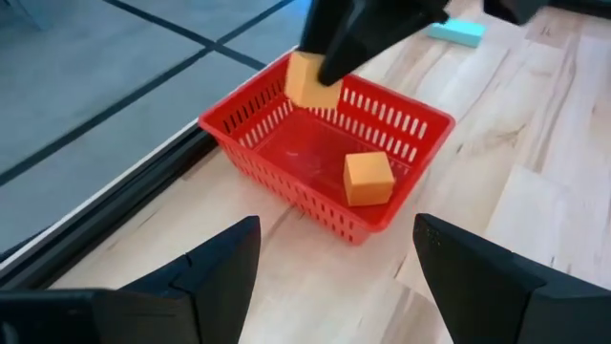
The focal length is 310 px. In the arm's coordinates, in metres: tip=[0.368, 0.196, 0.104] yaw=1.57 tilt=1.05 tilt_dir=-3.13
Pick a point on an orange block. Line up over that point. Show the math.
Orange block: at (368, 172)
Where the gripper would land: (327, 319)
Offset right in the image ≈ 0.031 m
Offset up in the image ≈ 0.089 m
Image right, in the arm's axes = (cos(yaw), sin(yaw)) = (cos(1.57), sin(1.57)) = (0.001, 1.000)
Image up, in the arm's axes = (-sin(yaw), cos(yaw)) = (-1.000, 0.001)
Move = offset right × image right + offset up × image up = 0.031 × (0.001, 1.000) + 0.089 × (-1.000, 0.001) = (-0.089, 0.031) m
Target = tip + move = (0.368, 0.196) + (-0.089, 0.031) = (0.279, 0.227) m
Distance to move = √((-0.089)² + 0.031²) = 0.094 m
Lined up before moving (within 0.02 m)? 0.094 ≥ 0.02, so no
